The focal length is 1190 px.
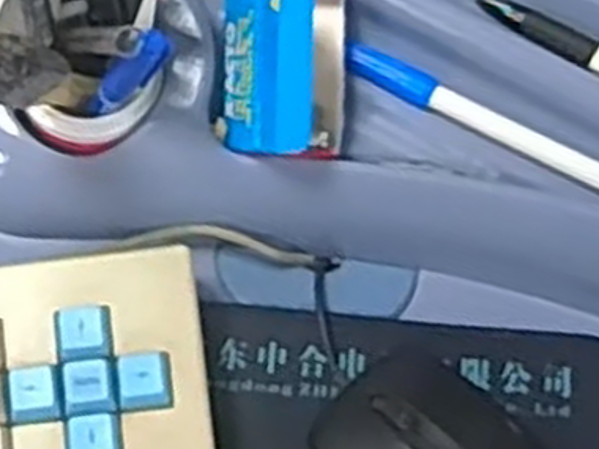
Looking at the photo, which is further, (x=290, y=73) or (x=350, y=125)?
(x=350, y=125)

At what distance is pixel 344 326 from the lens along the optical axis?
0.449 meters

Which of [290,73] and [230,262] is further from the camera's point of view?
[230,262]

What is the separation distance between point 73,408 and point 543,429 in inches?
6.74

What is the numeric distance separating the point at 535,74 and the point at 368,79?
0.059m

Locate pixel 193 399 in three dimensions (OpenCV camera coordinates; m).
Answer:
(-0.036, 0.060, 0.403)

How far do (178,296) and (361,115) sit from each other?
9.7 cm

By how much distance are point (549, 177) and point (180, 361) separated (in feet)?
0.481

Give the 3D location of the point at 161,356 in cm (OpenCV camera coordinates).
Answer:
(-4.7, 4.6, 40.6)

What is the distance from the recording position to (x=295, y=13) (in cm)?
39.9

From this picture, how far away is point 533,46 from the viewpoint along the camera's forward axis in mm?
435

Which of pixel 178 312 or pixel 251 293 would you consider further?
pixel 251 293

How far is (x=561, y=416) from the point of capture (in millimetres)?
444

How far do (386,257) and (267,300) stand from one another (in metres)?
0.052

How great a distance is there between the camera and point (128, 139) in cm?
43.5

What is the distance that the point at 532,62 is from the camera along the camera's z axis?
435mm

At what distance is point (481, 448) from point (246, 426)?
86 mm

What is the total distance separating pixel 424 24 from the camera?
436 millimetres

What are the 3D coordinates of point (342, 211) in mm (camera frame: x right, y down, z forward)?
(17, -5, 468)

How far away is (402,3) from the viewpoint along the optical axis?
1.414 ft

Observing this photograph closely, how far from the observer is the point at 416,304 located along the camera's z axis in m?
0.459
